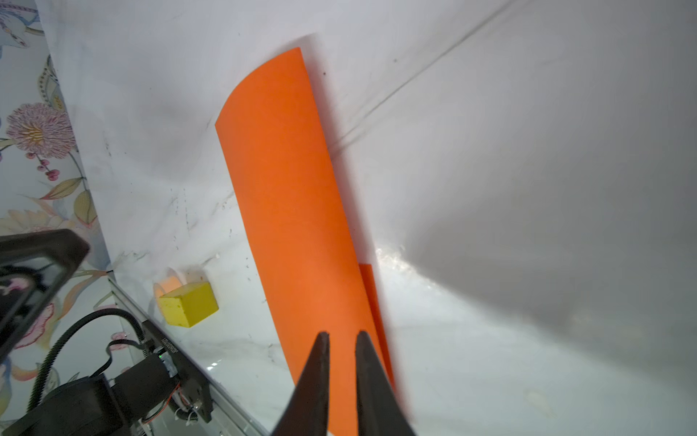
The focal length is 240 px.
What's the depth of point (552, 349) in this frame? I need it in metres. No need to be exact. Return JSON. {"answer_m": 0.09}
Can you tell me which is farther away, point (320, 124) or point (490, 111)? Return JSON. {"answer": "point (320, 124)"}
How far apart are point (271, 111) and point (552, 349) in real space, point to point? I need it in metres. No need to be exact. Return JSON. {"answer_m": 0.15}
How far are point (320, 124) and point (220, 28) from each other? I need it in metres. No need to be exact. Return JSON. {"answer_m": 0.10}
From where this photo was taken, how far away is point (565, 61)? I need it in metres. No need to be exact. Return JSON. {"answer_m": 0.07}
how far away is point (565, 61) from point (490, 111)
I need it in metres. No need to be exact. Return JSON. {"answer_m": 0.02}
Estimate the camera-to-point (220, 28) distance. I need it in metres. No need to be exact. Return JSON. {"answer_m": 0.15}
